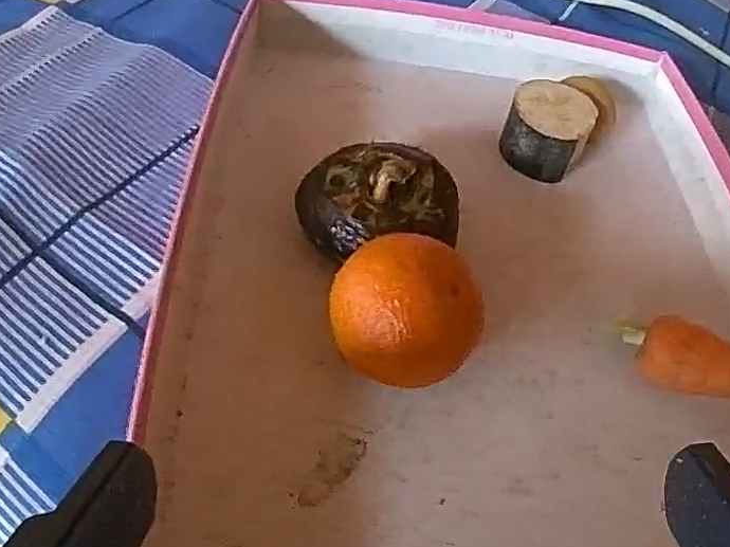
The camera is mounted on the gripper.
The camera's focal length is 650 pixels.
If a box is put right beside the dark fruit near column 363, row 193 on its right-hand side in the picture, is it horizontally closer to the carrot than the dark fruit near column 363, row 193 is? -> yes
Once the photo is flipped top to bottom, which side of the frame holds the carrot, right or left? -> right
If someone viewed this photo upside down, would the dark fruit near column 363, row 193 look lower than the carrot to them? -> yes
